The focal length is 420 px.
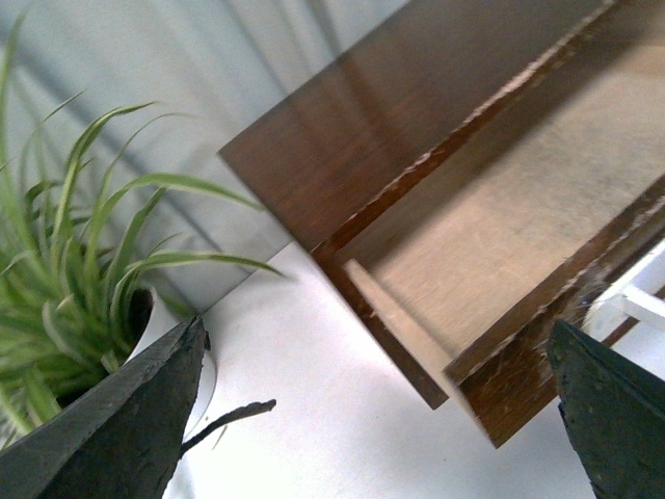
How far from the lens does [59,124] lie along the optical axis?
16.06 inches

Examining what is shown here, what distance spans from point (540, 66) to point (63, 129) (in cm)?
42.8

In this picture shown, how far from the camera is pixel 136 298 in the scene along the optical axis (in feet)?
1.608

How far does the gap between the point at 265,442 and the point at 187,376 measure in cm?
37.0

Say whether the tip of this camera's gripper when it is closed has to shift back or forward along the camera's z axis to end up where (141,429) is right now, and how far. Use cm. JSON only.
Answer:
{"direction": "back", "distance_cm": 2.9}

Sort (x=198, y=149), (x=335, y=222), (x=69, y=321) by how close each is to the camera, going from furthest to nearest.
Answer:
(x=198, y=149), (x=69, y=321), (x=335, y=222)

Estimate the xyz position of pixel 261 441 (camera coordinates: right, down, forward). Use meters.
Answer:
(-0.073, 0.190, 0.422)

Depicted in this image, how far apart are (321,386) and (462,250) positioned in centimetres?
22.6

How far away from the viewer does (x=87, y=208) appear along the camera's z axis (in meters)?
0.449

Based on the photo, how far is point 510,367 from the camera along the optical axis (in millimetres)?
164

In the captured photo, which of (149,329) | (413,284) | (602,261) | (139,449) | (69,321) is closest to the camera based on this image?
(139,449)

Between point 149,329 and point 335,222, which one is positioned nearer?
point 335,222

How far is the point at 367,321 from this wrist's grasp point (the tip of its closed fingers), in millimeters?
168

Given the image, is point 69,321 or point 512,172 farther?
point 69,321

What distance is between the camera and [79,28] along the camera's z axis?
38.6 centimetres

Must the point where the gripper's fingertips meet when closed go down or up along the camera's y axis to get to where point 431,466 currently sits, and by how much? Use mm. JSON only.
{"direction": "down", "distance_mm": 147}

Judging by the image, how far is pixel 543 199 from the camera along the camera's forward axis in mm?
285

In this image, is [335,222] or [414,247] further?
[414,247]

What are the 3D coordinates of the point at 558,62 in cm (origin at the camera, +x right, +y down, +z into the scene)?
(13.8, -11.8, 25.1)

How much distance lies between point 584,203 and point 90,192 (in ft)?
1.530

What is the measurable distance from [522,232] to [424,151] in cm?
9.4

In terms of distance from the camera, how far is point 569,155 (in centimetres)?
29.7

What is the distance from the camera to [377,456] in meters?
0.350

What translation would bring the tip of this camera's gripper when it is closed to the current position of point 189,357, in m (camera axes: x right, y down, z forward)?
(-0.041, 0.004, -0.013)

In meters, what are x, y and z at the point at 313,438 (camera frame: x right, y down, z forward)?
(-0.019, 0.174, 0.394)

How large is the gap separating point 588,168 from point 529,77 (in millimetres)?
84

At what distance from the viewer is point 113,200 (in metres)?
0.334
